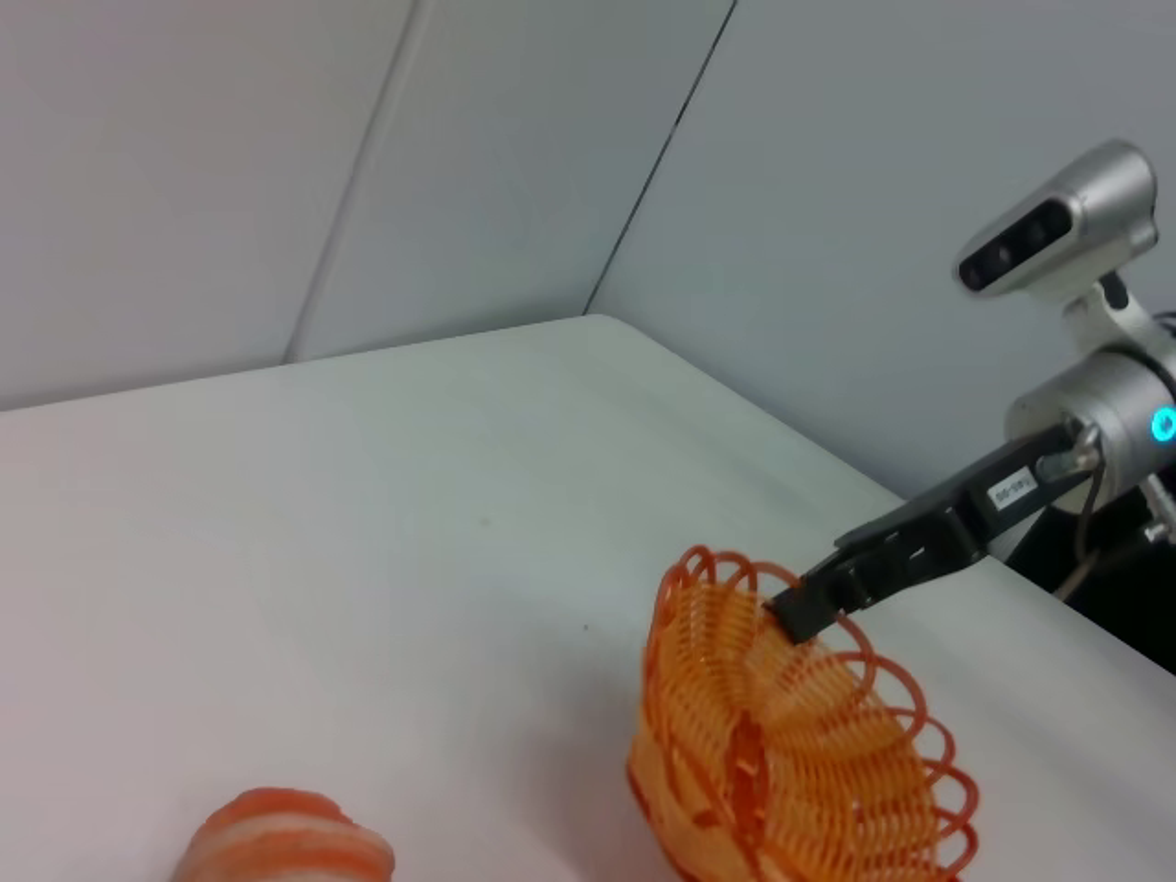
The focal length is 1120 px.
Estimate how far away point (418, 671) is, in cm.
43.5
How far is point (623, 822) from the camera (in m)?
0.414
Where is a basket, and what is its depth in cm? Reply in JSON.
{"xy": [791, 745], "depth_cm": 43.3}
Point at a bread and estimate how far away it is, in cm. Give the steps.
Location: (285, 836)
Endpoints: (193, 835), (377, 835)
Apparent span = 377 - 193 = 184 px
Physical span ≈ 4.6 cm
Depth = focal length · physical span / apparent span = 1120 · 4.6 / 184 = 28.0 cm
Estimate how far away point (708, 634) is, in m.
0.440
